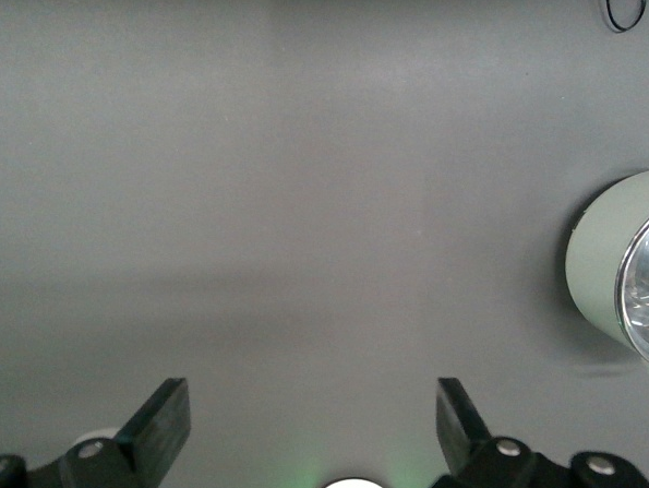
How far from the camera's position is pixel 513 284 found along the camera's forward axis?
2.016 ft

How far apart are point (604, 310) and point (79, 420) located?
78.4 cm

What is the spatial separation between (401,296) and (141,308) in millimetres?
387

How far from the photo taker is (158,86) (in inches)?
22.06

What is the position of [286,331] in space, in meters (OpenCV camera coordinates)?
(-0.057, 0.131, 0.635)

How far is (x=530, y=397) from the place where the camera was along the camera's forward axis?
65.5cm

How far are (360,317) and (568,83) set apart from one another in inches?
16.89

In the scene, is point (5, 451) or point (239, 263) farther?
point (5, 451)

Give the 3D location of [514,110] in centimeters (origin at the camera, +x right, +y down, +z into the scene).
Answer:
(25.6, -17.9, 56.1)

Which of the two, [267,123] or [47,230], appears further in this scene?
[47,230]

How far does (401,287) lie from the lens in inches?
24.33

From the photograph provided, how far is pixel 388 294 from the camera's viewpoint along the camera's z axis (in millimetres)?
620

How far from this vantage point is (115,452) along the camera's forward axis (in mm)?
110

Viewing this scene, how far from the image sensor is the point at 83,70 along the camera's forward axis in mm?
557

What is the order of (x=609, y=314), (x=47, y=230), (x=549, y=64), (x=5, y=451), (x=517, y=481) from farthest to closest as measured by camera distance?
(x=5, y=451) > (x=47, y=230) > (x=549, y=64) > (x=609, y=314) > (x=517, y=481)

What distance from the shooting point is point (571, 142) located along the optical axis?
1.866 feet

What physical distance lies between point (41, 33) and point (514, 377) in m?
0.82

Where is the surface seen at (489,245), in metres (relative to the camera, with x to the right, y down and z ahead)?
(0.237, 0.002, 0.602)

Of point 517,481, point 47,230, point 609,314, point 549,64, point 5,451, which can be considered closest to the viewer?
point 517,481

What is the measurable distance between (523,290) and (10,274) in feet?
2.48

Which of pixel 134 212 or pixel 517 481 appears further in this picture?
pixel 134 212

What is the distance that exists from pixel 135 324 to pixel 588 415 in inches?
28.41

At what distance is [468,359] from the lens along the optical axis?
642mm
